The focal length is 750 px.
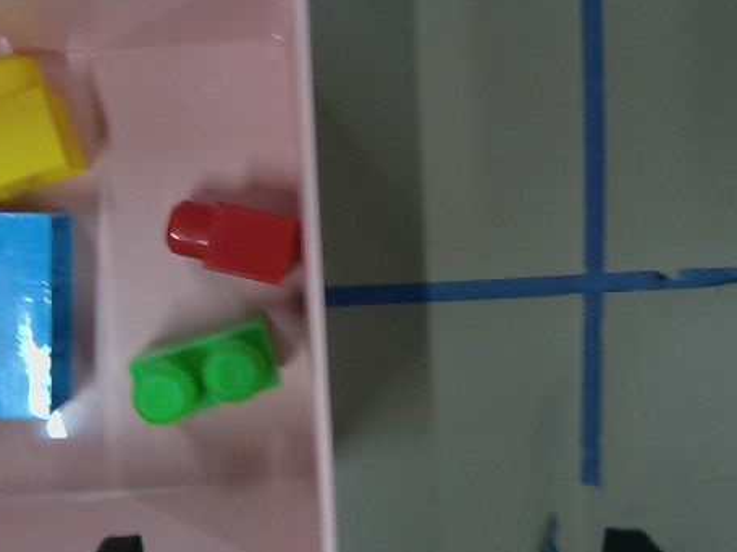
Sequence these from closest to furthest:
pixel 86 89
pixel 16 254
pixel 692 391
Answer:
pixel 16 254 → pixel 86 89 → pixel 692 391

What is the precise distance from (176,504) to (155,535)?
3.2 cm

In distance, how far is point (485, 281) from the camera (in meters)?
0.376

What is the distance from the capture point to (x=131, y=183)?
36.1 cm

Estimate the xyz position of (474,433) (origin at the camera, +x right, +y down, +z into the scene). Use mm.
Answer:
(53, 80, 384)

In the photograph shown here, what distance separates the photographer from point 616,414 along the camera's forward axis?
0.387m

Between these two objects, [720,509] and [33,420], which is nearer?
[33,420]

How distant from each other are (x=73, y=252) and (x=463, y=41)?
21.5cm

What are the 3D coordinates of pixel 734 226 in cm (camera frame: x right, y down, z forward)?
(17.8, -2.4, 38.1)

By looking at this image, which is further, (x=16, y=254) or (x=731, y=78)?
(x=731, y=78)

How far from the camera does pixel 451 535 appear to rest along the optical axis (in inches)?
15.33

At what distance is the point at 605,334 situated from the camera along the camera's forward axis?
0.382 metres

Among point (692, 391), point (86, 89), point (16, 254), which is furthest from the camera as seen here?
point (692, 391)

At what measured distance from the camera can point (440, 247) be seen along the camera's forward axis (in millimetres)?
373

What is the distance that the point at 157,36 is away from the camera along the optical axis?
13.39 inches

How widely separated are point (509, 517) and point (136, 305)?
0.218 meters

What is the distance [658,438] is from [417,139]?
0.193 m

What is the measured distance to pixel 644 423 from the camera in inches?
15.30

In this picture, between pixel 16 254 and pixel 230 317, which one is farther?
pixel 230 317

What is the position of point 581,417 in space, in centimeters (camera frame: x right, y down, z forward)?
(10.6, 7.1, 38.6)

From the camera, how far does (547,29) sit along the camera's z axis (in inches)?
14.40

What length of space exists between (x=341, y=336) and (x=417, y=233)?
0.064m

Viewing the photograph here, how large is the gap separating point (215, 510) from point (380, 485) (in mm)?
85
